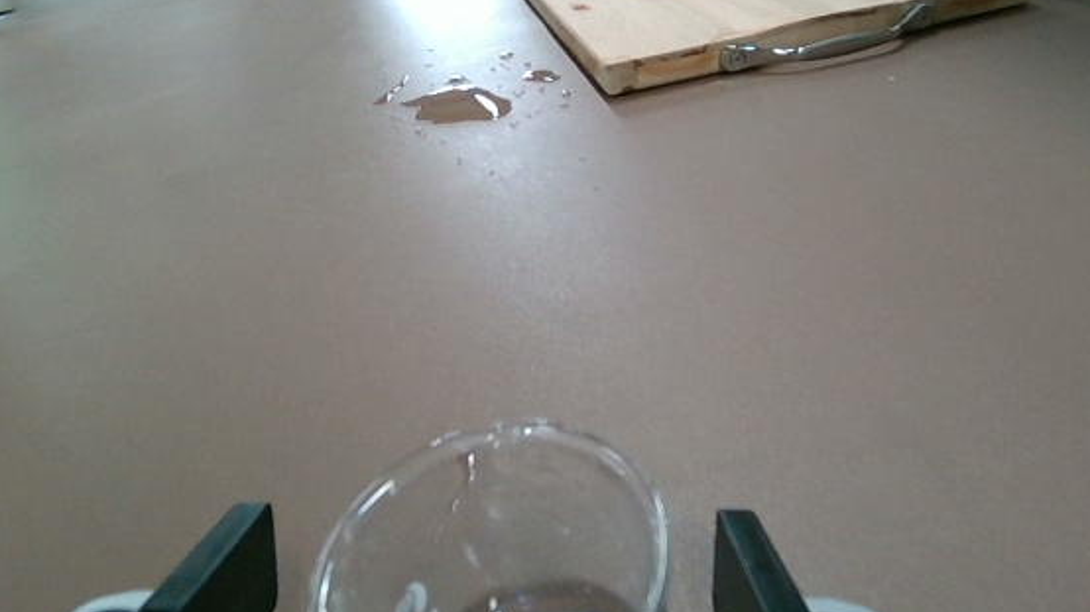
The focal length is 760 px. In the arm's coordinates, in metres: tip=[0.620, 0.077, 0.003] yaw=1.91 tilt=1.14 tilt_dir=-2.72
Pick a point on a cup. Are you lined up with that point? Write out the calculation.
Cup: pixel (488, 583)
Where the gripper would land, going straight down: (508, 546)
Gap right in the picture ≈ -0.005 m
Gap up in the picture ≈ -0.007 m
Picture right, in the arm's axes = (cos(yaw), sin(yaw)) = (cos(1.91), sin(1.91)) = (-0.333, 0.943)
Picture up, in the arm's axes = (-sin(yaw), cos(yaw)) = (-0.943, -0.333)
Move = gap right × picture right + gap up × picture up = -0.005 × (-0.333, 0.943) + (-0.007) × (-0.943, -0.333) = (0.008, -0.002) m
Goal = tip + move = (0.620, 0.077) + (0.008, -0.002) = (0.628, 0.075) m
Length of the move = √(0.008² + (-0.002)²) = 0.008 m
Lined up (within 0.02 m)? 0.008 < 0.02, so yes
